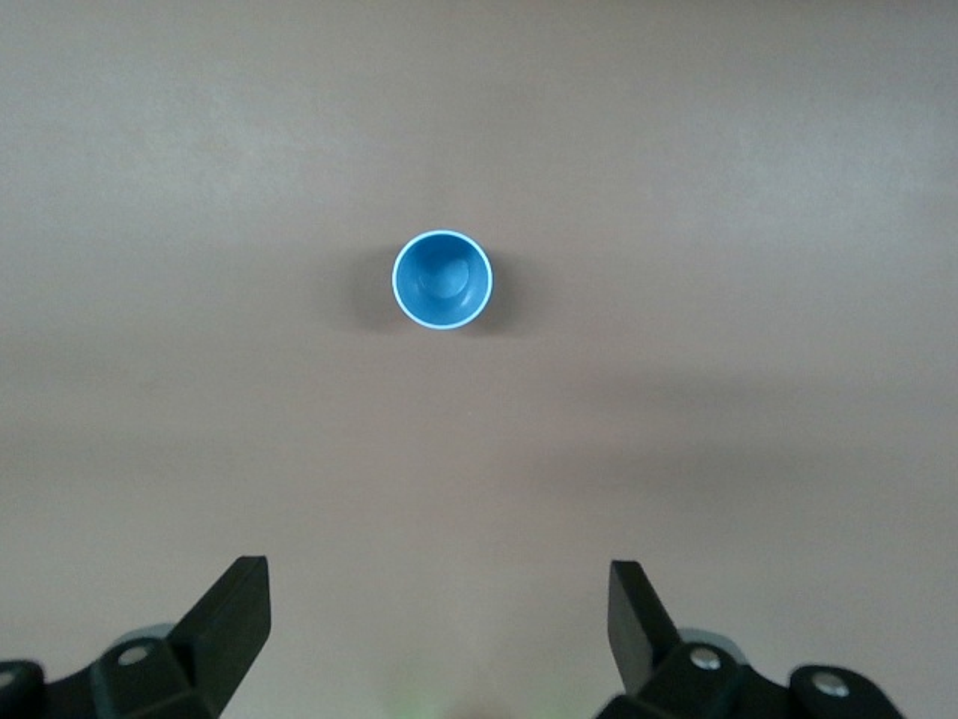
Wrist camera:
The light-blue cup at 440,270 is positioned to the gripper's left.
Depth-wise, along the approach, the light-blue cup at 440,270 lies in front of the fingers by 16.1 inches.
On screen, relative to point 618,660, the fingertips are higher.
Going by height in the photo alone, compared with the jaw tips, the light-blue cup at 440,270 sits higher.
